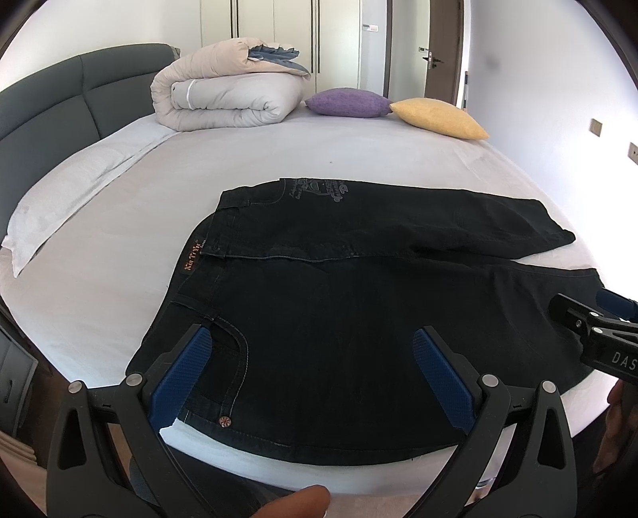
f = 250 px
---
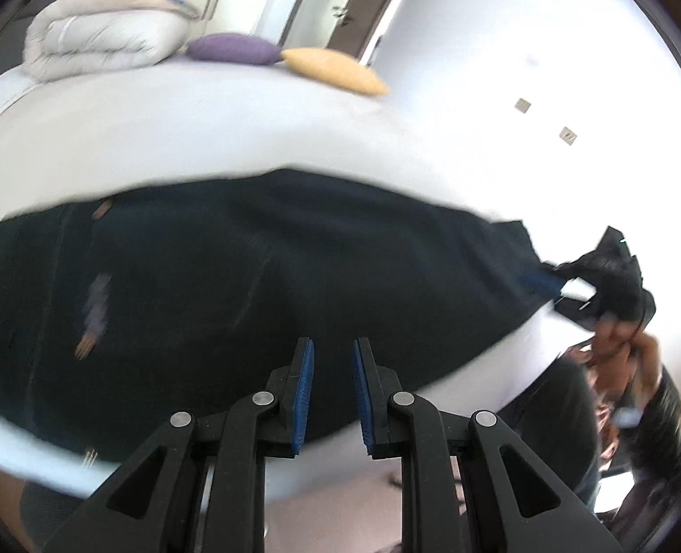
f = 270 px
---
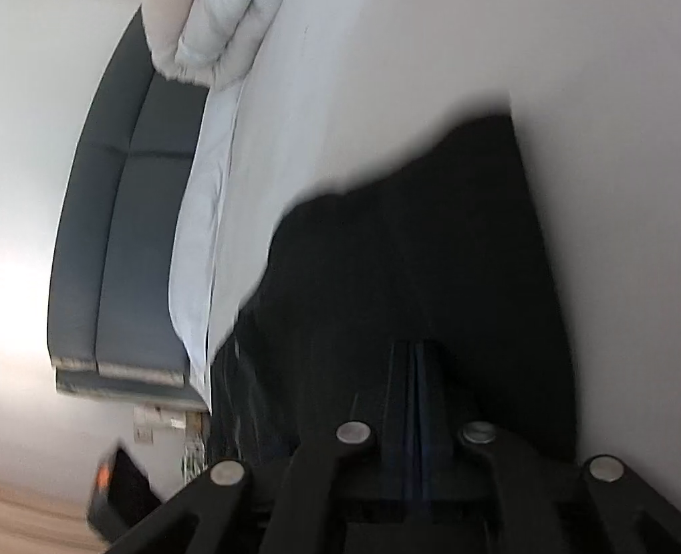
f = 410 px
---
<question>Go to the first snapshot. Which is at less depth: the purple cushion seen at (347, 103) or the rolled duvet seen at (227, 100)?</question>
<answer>the rolled duvet</answer>
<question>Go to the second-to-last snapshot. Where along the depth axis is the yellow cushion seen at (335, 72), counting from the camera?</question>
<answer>81.2 cm</answer>
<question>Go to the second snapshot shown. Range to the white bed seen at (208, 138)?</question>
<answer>32.4 cm</answer>
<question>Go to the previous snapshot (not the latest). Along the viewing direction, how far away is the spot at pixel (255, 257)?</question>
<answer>21.4 cm</answer>
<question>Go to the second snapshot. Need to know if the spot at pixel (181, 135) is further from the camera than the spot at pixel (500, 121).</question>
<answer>no</answer>
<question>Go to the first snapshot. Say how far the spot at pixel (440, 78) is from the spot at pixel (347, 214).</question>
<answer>251.6 cm</answer>
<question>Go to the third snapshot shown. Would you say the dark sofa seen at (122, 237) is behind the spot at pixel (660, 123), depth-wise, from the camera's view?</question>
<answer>yes</answer>
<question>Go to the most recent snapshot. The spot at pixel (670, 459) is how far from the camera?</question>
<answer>5.5 cm</answer>
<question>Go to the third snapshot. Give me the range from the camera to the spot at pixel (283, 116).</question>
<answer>47.3 cm</answer>
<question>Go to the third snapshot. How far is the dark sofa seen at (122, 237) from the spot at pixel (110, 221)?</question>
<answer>8.9 cm</answer>
